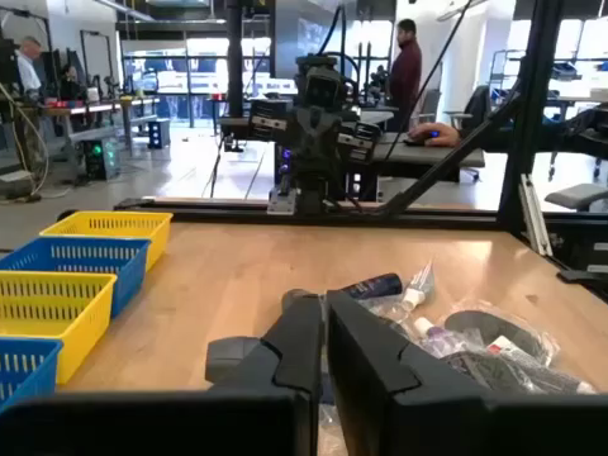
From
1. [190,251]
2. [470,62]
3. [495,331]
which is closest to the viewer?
[495,331]

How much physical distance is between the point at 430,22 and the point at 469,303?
143.71 inches

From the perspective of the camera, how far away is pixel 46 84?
3.56 meters

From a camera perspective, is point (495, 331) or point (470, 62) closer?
point (495, 331)

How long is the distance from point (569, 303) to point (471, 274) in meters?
0.12

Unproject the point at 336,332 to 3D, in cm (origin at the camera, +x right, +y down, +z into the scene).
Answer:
(0.7, 2.3, 9.0)

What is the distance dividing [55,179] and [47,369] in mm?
4199

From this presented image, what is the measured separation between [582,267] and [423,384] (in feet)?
2.87

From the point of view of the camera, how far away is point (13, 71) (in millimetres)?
3319

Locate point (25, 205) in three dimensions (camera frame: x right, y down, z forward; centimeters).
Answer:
(-227.2, -18.2, 320.4)

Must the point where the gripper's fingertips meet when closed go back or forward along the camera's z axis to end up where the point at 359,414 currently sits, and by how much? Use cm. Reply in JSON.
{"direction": "back", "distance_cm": 3.5}

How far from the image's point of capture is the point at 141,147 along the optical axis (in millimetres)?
4552

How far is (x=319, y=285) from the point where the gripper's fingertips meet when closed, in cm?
44.3

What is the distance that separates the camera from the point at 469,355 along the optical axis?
1.220 ft

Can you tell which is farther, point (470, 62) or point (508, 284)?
point (470, 62)

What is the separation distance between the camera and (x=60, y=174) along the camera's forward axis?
12.833 ft

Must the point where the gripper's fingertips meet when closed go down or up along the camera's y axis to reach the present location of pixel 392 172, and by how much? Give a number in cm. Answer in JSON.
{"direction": "up", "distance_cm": 19.2}

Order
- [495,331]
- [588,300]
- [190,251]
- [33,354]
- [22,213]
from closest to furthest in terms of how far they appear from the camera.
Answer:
[33,354], [495,331], [588,300], [190,251], [22,213]

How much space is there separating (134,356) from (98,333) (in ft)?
0.16

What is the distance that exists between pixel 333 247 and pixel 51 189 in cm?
372.6

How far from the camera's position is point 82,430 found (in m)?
0.04

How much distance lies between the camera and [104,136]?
377.8cm

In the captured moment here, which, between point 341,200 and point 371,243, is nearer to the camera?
point 371,243

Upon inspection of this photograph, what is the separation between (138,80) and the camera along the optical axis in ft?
13.74

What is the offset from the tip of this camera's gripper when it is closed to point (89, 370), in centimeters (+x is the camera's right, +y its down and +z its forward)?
(-20.6, 11.3, 26.1)

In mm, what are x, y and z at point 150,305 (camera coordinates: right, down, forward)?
(-187, 95, 486)

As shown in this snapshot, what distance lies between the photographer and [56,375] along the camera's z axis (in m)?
0.33
